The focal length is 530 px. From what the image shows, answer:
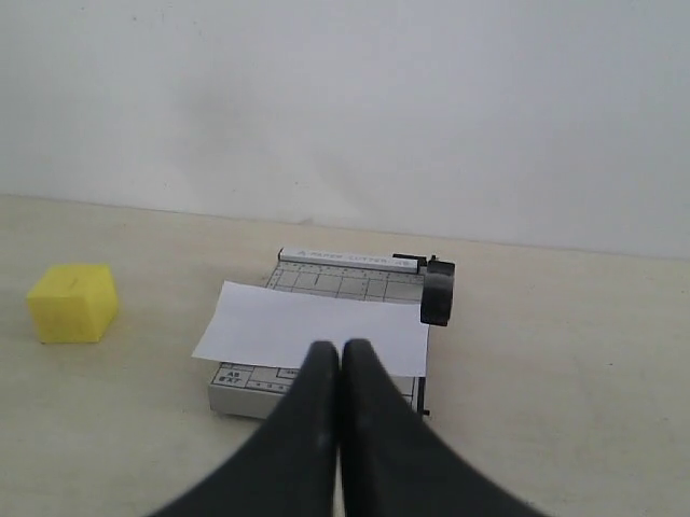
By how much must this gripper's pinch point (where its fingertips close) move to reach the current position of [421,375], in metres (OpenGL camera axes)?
(0.068, -0.089, -0.342)

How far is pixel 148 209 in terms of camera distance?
83.3cm

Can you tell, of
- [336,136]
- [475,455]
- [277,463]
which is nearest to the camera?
[277,463]

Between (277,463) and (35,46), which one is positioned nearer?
(277,463)

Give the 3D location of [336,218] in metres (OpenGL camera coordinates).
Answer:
(-0.010, 0.026, -0.764)

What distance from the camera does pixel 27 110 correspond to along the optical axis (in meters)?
0.785

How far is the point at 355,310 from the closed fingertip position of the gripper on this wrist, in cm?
42.2

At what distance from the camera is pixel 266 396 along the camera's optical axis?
44.9 centimetres

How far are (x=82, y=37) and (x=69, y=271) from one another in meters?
0.336

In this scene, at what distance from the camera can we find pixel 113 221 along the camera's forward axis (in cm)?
80.0

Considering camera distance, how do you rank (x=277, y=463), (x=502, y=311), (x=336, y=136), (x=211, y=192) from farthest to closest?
(x=211, y=192), (x=336, y=136), (x=502, y=311), (x=277, y=463)

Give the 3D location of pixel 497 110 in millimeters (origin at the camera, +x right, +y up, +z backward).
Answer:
(184, 150, -637)

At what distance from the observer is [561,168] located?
657 millimetres

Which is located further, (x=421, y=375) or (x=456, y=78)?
(x=456, y=78)

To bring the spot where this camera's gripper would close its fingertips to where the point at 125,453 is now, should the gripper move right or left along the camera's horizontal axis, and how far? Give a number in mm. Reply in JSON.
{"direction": "left", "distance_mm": 179}

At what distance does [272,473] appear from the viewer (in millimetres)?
68

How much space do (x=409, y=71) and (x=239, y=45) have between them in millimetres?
214

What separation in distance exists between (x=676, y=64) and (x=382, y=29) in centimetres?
31.9

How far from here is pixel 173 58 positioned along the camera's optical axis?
27.33 inches

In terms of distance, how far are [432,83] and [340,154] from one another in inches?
6.01

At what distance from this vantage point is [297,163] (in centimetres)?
73.3

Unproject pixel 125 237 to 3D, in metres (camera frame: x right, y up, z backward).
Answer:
(-0.309, -0.002, -0.757)

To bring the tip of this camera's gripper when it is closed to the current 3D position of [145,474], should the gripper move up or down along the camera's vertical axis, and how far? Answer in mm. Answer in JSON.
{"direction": "down", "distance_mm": 157}

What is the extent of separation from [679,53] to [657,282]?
0.261 metres

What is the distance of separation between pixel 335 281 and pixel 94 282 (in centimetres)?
25.1

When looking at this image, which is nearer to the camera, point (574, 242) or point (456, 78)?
point (456, 78)

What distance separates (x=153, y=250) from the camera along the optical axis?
0.726 meters
